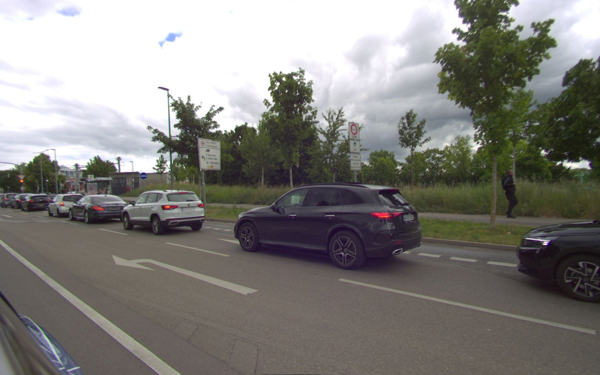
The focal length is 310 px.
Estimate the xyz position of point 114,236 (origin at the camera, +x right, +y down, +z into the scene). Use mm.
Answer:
(-6659, 1773, 11465)

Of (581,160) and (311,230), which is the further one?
(581,160)

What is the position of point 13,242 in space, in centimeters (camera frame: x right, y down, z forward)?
(-931, 178, 1029)

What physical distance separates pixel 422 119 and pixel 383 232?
14923 mm

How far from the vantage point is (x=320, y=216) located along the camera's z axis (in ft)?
20.4

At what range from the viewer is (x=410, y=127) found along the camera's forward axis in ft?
60.1

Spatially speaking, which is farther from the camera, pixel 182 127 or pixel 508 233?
pixel 182 127

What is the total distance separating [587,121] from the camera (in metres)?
14.3

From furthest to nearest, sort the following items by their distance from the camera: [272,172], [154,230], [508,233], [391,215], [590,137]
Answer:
1. [272,172]
2. [590,137]
3. [154,230]
4. [508,233]
5. [391,215]

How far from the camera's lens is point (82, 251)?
27.8ft

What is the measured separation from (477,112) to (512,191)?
4.81 metres

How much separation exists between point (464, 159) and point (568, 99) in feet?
215

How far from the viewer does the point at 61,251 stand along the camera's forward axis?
8458mm

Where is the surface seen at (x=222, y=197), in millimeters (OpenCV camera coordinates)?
(-6344, 935, 27028)

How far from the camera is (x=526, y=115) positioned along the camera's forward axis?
885 cm

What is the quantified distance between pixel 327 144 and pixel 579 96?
1505 cm

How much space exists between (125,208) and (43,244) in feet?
11.4

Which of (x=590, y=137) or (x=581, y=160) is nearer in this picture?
(x=590, y=137)

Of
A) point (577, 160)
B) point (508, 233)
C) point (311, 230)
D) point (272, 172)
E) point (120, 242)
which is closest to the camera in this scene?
point (311, 230)

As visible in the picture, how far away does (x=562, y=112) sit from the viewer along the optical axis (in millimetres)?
15808

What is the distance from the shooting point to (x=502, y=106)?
9126 mm

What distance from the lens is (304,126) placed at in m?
14.4

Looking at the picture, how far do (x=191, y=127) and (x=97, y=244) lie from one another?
11080 millimetres
